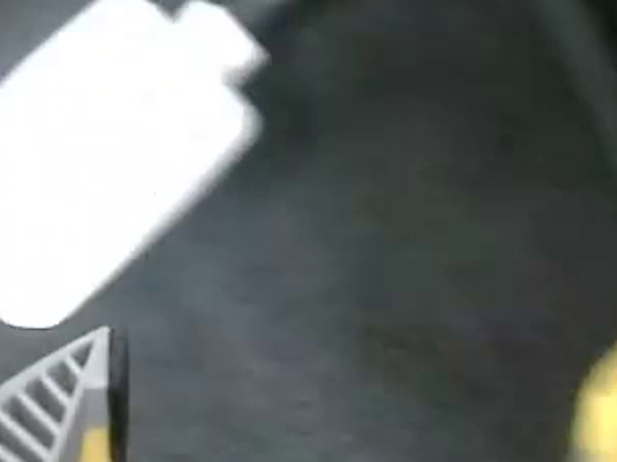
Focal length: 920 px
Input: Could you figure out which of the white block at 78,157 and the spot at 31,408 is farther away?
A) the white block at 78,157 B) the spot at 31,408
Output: A)
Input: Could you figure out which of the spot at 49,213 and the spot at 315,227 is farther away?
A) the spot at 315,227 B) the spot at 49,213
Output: A)
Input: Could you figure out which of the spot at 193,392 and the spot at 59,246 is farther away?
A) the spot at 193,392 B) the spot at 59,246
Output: A)
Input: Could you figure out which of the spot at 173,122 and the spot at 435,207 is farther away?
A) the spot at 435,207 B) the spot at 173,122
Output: A)
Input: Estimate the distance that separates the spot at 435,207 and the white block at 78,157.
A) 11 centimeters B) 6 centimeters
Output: B)
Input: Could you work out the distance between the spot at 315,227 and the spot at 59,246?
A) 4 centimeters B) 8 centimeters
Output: A)
